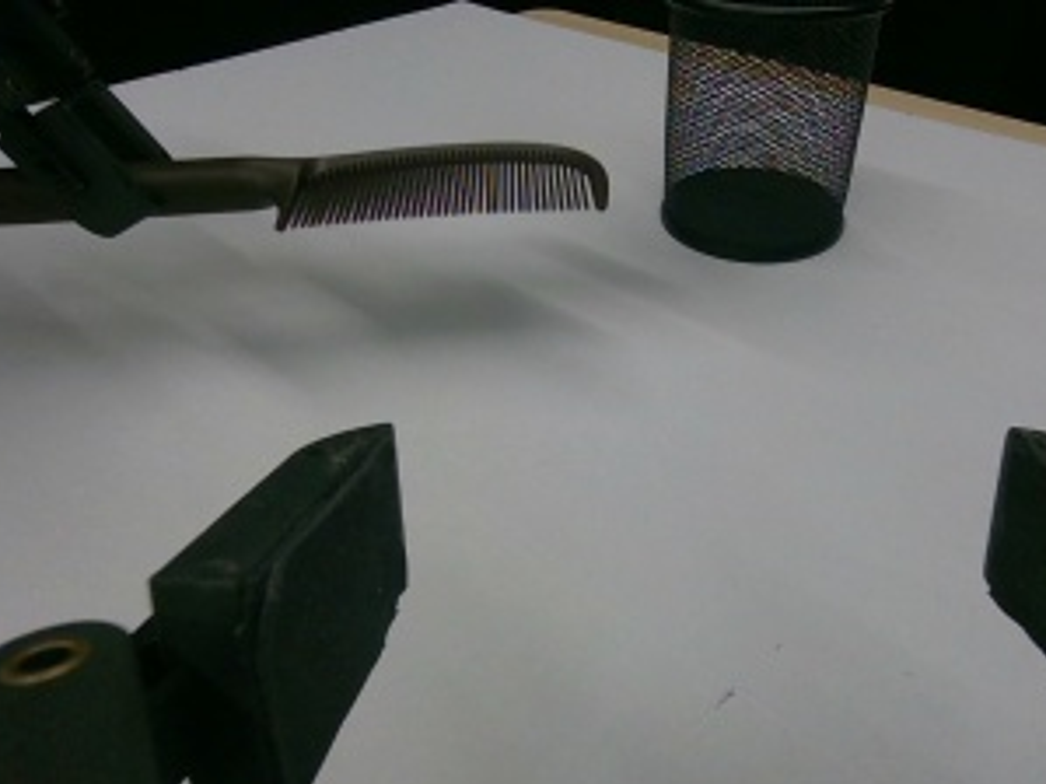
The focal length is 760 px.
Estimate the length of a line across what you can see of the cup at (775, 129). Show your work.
Physical size: about 7.7 cm
Edge pixels: (665, 126), (857, 132)
Size in the image = sqrt((857 - 665)^2 + (132 - 126)^2) = 192 px
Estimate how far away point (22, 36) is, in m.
0.25
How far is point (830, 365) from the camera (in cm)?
27.0
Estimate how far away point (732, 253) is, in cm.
32.2
